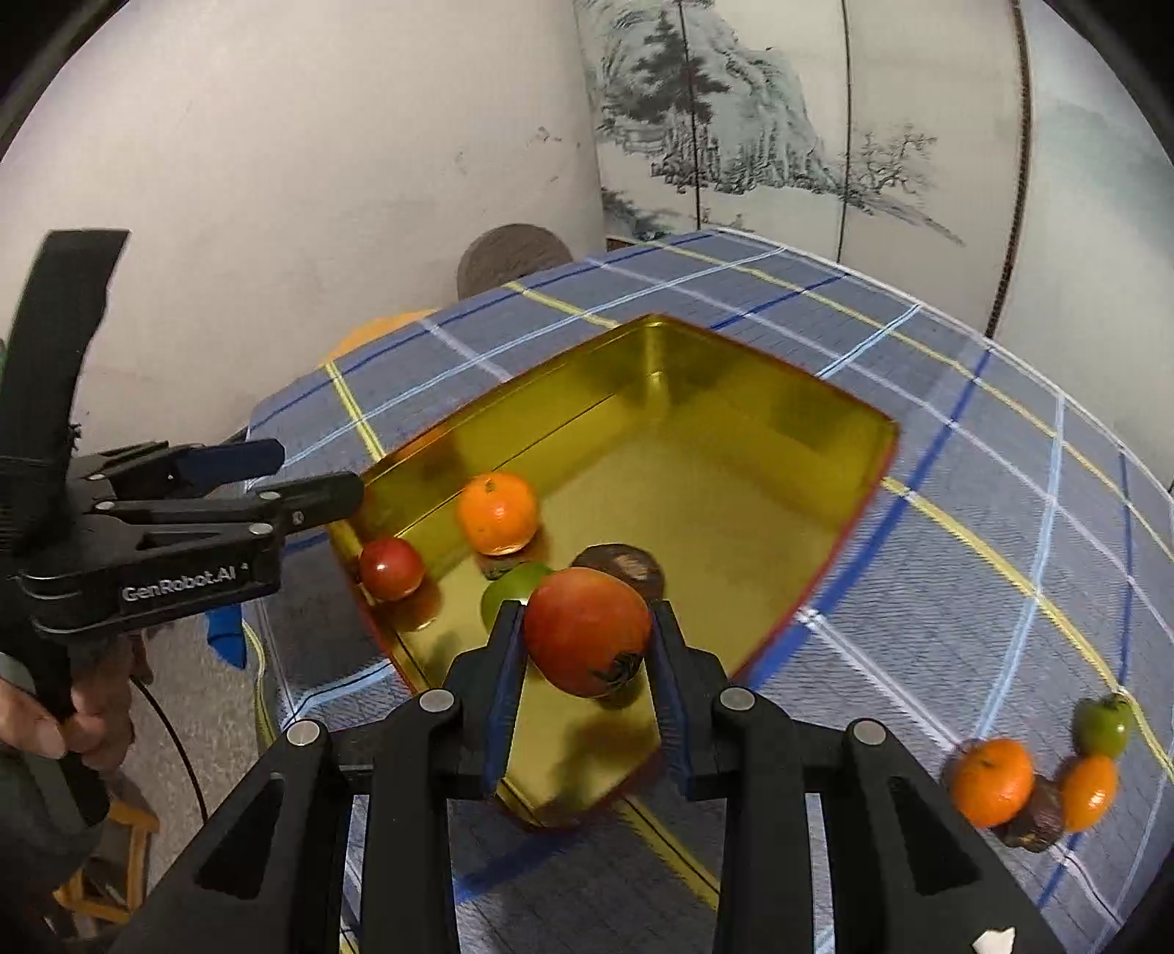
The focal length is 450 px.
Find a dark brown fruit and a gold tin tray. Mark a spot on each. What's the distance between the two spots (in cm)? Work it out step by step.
Dark brown fruit: pixel (621, 561), depth ≈ 17.9 cm
Gold tin tray: pixel (662, 435), depth ≈ 26.4 cm
Offset across the image ≈ 7.0 cm
Depth offset = 26.4 − 17.9 = 8.5 cm
Total distance = √(offset across the image² + depth offset²) = √(7.0² + 8.5²) = 11.0 cm
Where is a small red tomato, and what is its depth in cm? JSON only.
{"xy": [389, 564], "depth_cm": 18.9}
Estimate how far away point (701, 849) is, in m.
0.12
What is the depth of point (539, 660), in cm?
10.5
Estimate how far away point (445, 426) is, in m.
0.22
